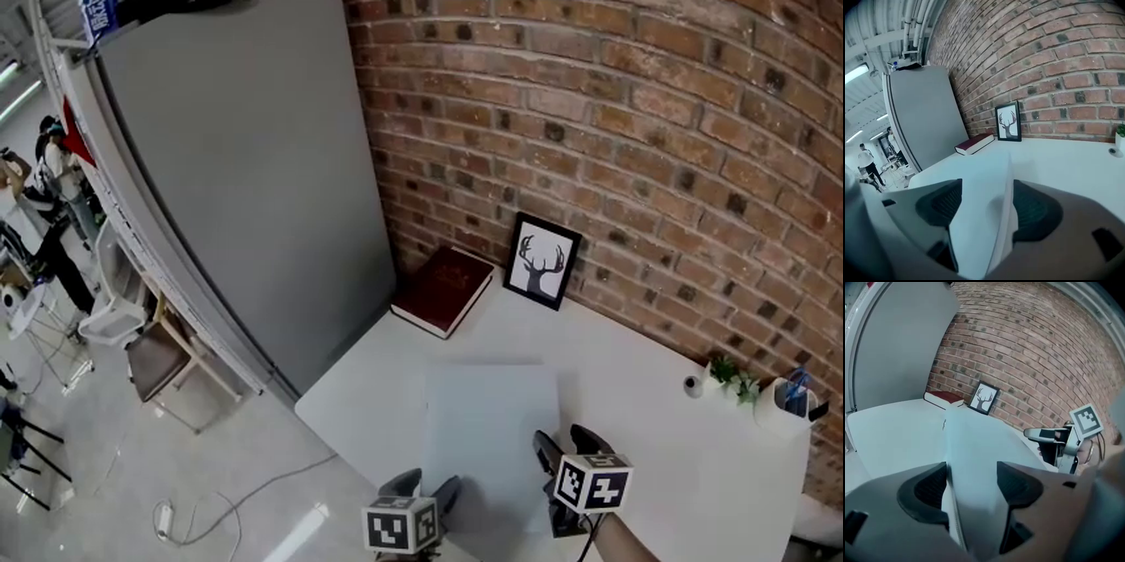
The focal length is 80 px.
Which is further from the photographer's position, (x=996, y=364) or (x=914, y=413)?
(x=996, y=364)

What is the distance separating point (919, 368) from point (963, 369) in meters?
0.307

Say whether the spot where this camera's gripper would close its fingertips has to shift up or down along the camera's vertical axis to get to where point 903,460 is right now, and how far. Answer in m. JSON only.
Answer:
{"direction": "down", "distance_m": 0.018}

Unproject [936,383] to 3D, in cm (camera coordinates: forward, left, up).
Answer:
(57.4, 39.2, 32.1)

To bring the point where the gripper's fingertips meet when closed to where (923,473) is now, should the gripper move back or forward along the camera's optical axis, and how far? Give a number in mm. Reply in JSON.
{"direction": "back", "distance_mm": 62}

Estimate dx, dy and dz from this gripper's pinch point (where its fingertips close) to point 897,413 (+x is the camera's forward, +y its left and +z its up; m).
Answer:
(0.067, 0.267, 0.081)

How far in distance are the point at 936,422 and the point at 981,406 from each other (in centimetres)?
36.0

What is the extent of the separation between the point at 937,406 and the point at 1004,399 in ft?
1.439

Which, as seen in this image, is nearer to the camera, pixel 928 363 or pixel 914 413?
pixel 914 413

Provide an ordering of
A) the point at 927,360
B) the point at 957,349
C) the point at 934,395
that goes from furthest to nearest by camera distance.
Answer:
the point at 957,349
the point at 927,360
the point at 934,395

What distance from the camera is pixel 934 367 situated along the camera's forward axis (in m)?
0.527

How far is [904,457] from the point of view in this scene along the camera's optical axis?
0.341 feet

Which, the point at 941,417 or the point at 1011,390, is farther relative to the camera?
the point at 1011,390

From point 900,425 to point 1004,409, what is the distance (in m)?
0.588

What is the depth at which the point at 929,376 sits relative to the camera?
554mm

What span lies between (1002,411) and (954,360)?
0.527 meters

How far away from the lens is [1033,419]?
23.64 inches

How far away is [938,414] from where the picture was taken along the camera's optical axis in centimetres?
29.4

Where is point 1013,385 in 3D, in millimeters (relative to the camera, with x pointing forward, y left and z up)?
(539, -198, 252)

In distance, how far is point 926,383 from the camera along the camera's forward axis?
1.652 ft

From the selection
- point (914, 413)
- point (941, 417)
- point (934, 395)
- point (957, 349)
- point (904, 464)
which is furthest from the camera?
point (957, 349)

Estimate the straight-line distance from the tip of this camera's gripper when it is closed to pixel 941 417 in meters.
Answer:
0.247

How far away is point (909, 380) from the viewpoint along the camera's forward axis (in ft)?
1.132

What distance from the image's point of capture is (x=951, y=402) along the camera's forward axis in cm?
35.9

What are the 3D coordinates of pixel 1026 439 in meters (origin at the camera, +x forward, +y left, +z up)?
(0.537, -0.280, -0.115)

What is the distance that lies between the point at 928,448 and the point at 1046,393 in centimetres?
73.3

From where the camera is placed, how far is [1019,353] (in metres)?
0.461
